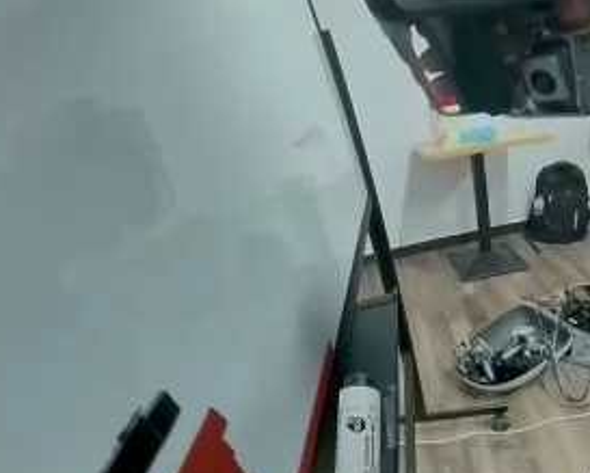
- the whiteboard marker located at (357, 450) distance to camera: 10 cm.
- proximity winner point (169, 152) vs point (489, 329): Point (169, 152).
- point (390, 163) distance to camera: 200 cm.
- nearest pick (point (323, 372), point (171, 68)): Point (171, 68).
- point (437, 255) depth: 195 cm.
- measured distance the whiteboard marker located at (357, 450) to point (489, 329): 123 cm.
